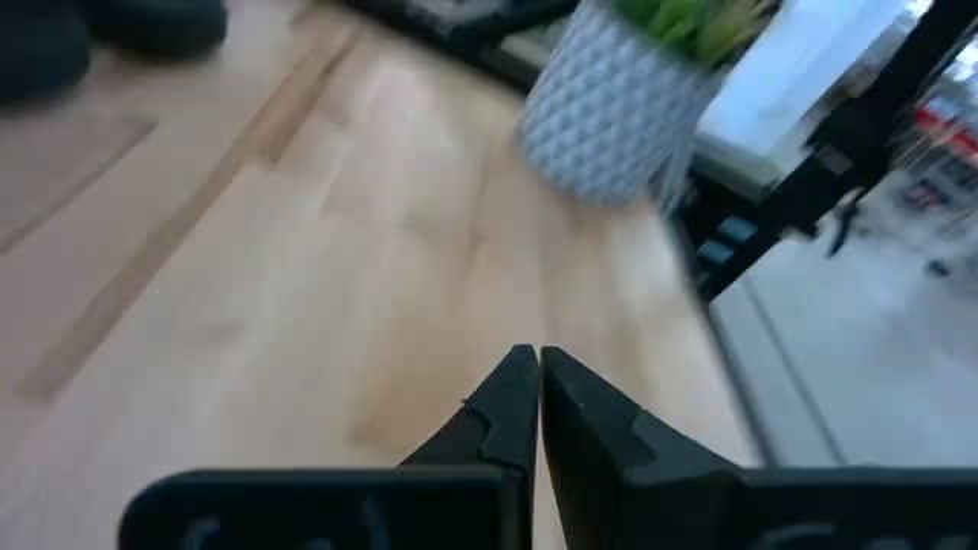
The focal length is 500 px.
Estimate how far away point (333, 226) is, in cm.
22.2
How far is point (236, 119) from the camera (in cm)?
24.0
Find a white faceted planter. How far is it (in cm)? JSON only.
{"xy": [619, 98], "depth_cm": 32.6}
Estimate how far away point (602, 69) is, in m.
0.322
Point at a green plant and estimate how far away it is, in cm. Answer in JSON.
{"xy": [708, 29], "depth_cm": 31.8}
